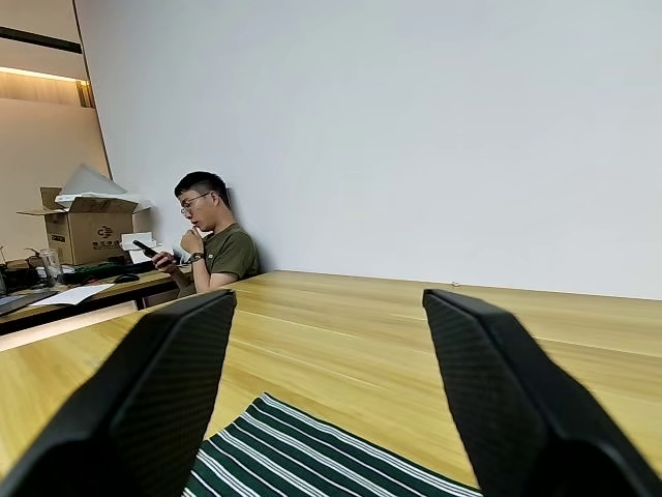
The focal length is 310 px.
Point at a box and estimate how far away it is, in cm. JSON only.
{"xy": [86, 232], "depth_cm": 146.6}
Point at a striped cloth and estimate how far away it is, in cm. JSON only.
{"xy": [276, 450], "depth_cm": 33.6}
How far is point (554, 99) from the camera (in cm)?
58.4
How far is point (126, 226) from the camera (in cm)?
160.3
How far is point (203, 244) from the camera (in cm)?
121.6
